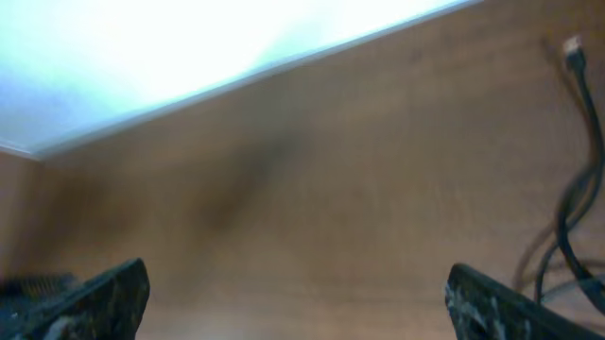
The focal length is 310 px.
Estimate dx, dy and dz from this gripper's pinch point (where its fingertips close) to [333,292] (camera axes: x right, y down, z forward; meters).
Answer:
(0.046, 0.134, 0.324)

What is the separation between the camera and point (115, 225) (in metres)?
0.692

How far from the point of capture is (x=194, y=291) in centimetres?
53.1

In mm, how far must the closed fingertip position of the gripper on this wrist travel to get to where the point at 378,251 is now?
337

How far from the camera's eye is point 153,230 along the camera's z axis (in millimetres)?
626

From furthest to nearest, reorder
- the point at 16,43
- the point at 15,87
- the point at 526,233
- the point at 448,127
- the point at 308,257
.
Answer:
the point at 15,87
the point at 16,43
the point at 308,257
the point at 448,127
the point at 526,233

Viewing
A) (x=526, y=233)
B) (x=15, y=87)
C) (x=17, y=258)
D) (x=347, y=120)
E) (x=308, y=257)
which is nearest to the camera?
(x=526, y=233)

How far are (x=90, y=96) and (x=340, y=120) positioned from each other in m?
0.562

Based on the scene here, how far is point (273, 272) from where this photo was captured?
1.541ft

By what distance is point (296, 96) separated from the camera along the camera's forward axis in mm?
552

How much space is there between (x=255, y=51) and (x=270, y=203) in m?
0.270

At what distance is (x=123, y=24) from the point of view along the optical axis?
485mm

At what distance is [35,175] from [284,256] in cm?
96.4

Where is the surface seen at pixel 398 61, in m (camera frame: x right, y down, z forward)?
(0.153, -0.166, 0.475)

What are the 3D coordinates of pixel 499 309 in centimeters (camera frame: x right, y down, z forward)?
(4.7, 3.3, 7.2)

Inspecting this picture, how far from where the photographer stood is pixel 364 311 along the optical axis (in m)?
0.392

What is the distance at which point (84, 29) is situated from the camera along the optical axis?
0.495 m

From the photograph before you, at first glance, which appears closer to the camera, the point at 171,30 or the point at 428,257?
the point at 428,257

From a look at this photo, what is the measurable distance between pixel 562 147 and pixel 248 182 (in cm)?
44.2

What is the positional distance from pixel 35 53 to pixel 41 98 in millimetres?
174

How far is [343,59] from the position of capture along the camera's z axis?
526mm

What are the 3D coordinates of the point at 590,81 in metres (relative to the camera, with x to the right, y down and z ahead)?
(0.335, -0.101, 0.351)

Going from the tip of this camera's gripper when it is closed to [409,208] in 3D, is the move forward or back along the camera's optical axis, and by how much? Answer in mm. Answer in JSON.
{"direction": "forward", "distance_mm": 309}

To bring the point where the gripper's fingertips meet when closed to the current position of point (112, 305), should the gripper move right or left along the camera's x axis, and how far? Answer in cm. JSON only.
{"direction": "left", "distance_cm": 4.7}

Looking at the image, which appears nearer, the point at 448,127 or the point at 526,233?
the point at 526,233

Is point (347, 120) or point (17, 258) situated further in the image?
point (17, 258)

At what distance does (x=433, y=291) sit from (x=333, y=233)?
147 millimetres
